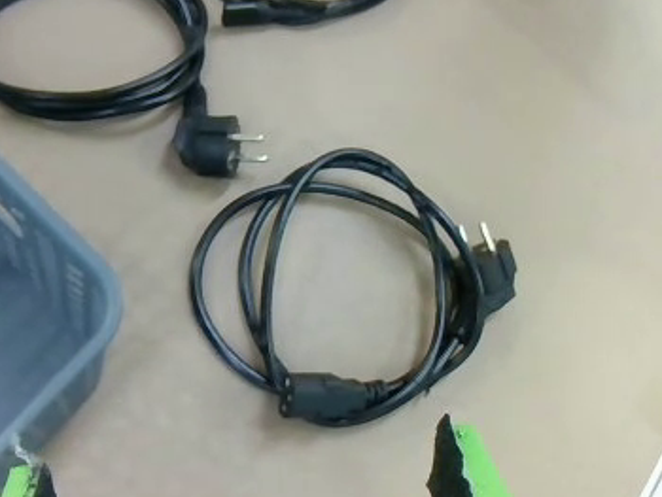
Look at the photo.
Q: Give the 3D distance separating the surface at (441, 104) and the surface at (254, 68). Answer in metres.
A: They're about 0.133 metres apart.
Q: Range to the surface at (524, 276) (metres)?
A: Roughly 0.443 metres from the viewpoint.
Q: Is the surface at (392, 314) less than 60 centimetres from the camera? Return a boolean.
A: True
